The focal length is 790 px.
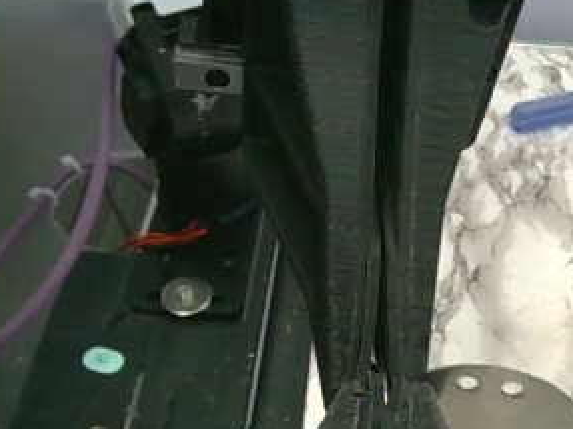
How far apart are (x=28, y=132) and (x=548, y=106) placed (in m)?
0.391

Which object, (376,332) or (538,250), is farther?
(538,250)

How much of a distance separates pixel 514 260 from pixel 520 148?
0.120 metres

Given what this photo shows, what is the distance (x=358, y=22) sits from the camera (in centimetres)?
14.1

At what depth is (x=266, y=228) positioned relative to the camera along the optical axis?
21.16 inches

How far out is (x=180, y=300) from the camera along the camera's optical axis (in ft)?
1.619

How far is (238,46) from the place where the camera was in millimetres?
201

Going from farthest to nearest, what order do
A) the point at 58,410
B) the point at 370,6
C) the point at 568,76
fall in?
the point at 568,76 > the point at 58,410 > the point at 370,6

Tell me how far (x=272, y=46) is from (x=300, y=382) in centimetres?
31.7

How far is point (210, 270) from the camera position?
51.0 centimetres

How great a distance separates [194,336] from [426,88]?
1.176 ft

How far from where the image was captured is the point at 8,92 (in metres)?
0.660

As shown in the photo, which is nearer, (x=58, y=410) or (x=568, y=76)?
(x=58, y=410)

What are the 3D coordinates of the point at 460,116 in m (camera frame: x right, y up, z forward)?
(0.032, 0.018, 0.145)

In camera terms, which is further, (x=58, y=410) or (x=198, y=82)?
(x=58, y=410)

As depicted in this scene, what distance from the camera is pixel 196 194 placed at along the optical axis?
519mm

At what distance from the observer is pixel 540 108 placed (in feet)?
1.978

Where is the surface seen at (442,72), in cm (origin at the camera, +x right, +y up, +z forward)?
(2.8, 2.6, 14.3)

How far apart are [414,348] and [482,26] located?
0.061 m

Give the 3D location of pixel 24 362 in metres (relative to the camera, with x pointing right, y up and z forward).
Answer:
(-0.147, -0.085, 0.471)

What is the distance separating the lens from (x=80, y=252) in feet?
1.746

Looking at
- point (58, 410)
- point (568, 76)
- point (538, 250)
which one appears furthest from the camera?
point (568, 76)

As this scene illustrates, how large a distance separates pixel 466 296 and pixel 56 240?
0.878ft
